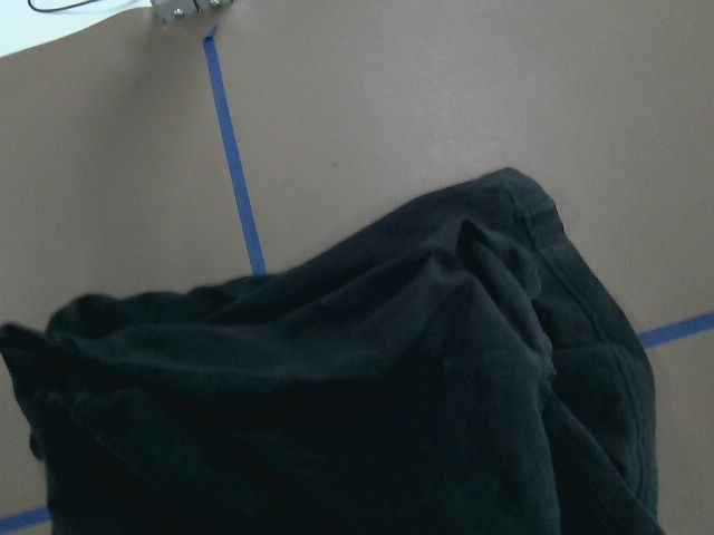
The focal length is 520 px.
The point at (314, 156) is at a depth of 39 cm.
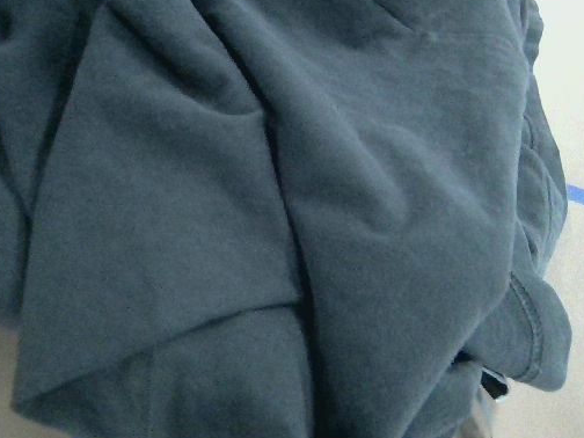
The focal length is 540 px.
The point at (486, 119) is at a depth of 21 cm.
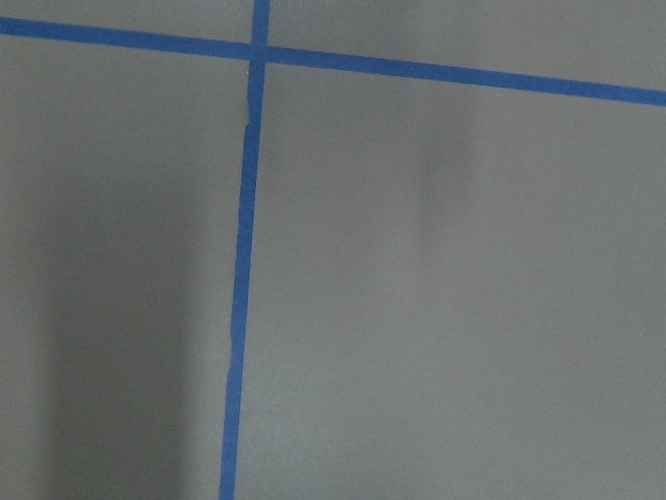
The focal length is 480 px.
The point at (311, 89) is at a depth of 31 cm.
